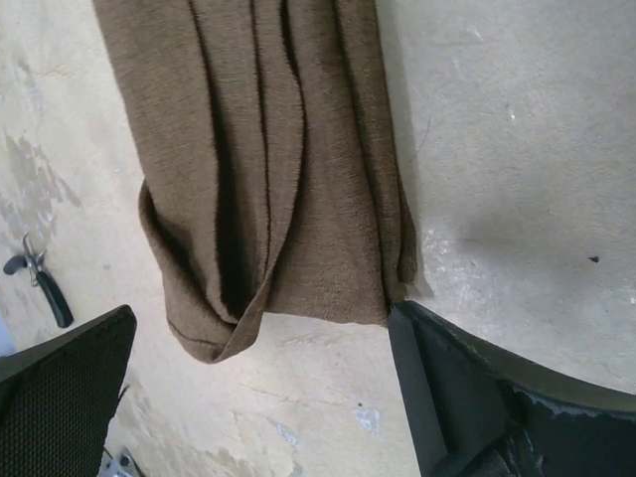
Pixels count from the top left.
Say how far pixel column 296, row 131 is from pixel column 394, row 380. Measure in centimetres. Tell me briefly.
roughly 12.8 centimeters
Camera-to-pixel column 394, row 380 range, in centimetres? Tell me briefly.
The camera is 21.2 centimeters from pixel column 394, row 380.
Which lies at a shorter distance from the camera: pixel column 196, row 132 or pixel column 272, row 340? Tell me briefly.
Pixel column 196, row 132 sits closer.
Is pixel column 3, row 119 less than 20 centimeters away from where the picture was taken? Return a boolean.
false
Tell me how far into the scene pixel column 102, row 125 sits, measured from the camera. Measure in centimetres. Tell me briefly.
27.6 centimeters from the camera.
